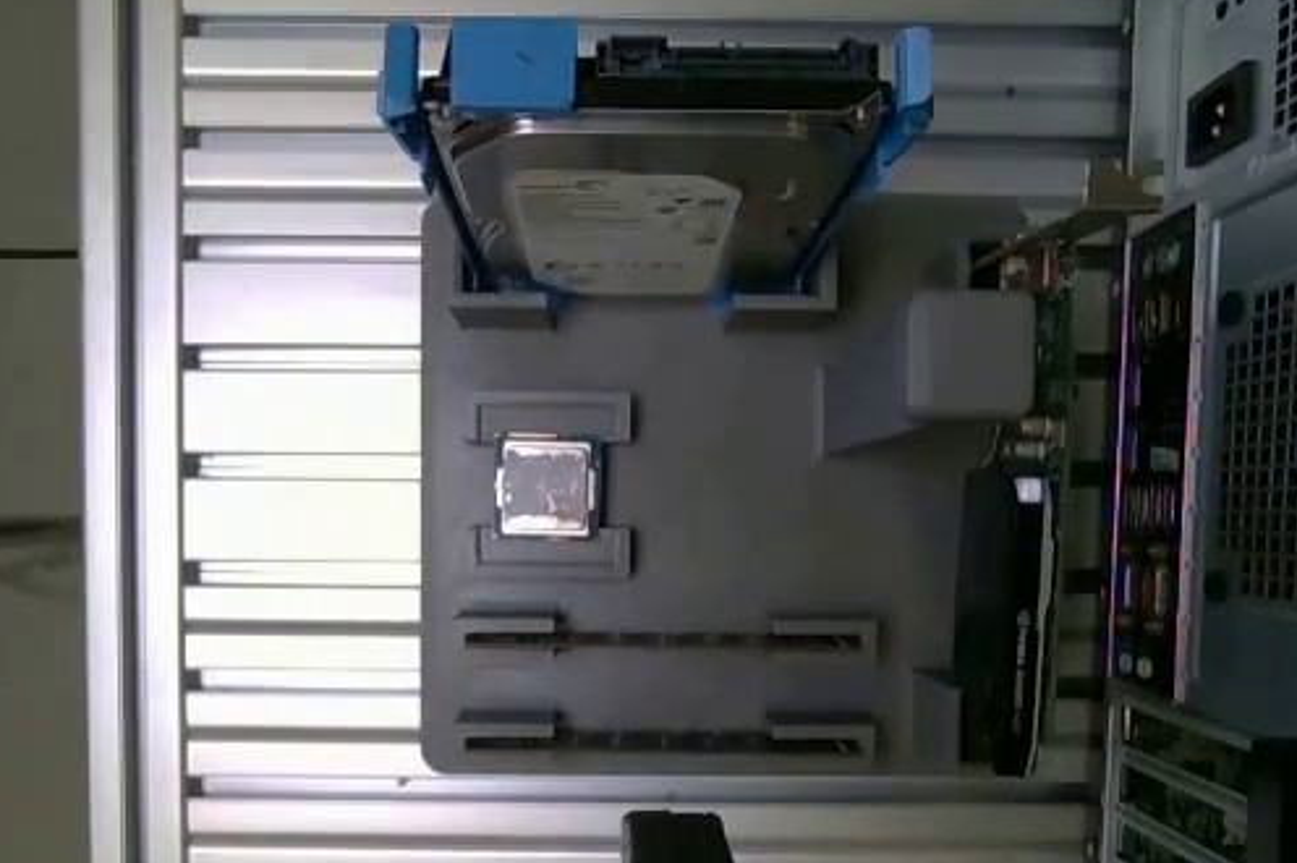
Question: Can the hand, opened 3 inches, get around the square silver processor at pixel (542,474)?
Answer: Yes

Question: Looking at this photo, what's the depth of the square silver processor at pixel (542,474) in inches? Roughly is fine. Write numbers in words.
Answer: Fourteen inches

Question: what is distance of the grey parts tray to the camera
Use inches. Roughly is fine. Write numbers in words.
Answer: Fifteen inches

